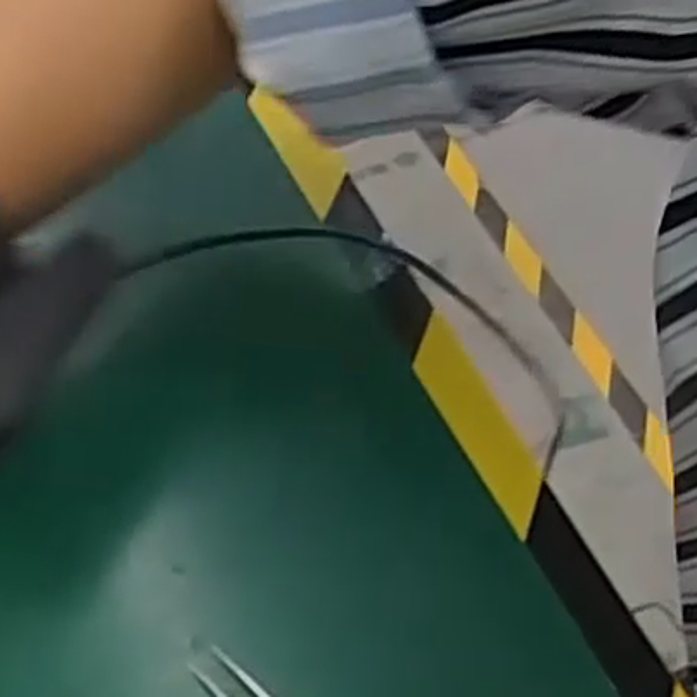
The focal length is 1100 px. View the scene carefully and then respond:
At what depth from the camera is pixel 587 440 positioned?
48.92 inches

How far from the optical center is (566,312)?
137.0cm

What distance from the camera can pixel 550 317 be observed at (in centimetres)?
136.6

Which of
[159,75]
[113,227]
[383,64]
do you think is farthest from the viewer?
[113,227]

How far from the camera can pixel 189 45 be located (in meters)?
0.32

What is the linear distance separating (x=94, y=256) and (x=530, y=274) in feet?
3.73

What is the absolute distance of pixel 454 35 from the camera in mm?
293

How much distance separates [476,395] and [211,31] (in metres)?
0.14

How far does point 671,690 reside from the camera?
0.31 m

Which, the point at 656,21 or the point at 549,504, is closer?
the point at 656,21

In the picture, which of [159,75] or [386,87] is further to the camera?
[159,75]

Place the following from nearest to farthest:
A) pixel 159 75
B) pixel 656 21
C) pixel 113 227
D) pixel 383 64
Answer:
pixel 656 21
pixel 383 64
pixel 159 75
pixel 113 227

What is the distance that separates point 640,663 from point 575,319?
105.4 cm

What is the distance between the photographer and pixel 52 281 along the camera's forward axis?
0.33 metres

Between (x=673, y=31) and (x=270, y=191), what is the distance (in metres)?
0.25

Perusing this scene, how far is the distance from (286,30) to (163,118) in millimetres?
71

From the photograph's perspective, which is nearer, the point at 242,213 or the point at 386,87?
the point at 386,87

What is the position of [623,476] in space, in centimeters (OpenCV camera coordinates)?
(29.9, 14.0, 119.9)

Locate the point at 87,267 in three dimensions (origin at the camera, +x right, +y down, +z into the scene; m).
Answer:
(-0.079, -0.024, 0.332)

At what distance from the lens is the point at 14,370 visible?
0.31 m

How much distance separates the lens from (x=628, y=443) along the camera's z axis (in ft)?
4.05

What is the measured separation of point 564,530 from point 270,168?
0.20 metres

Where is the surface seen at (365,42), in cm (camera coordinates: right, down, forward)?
(0.4, -7.8, 28.7)
